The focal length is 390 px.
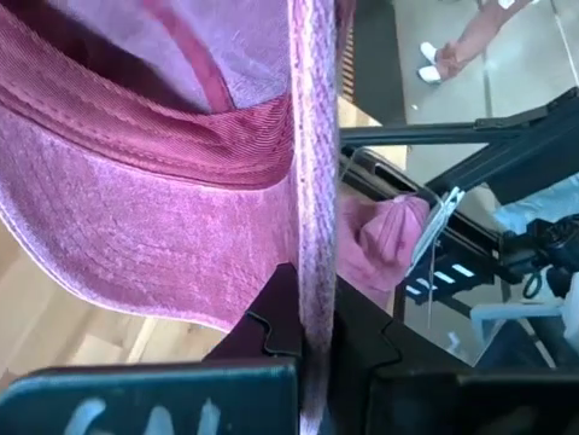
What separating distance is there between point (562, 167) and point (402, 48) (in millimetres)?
2422

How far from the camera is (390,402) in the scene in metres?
0.053

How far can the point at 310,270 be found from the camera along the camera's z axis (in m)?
0.075

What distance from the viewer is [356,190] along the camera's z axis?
641 millimetres

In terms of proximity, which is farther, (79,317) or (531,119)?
(531,119)

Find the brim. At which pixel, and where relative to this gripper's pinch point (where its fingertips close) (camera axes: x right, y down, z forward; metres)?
(314, 181), offset (-0.003, -0.026, -0.040)

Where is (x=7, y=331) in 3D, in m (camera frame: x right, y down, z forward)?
(-0.244, 0.099, 0.328)

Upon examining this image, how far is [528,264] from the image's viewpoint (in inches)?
27.87

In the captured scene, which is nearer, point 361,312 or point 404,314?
point 361,312

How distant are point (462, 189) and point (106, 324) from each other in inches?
20.11

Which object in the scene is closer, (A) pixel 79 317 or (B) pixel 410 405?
(B) pixel 410 405

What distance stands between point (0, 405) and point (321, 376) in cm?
5.7

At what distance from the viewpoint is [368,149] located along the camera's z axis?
689 millimetres

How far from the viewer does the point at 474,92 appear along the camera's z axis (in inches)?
110.77

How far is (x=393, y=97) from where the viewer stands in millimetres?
2370

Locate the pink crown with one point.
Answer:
[122, 207]

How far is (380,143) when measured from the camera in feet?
1.869

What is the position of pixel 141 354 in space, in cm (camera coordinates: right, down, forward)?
(-14.4, 13.4, 37.5)
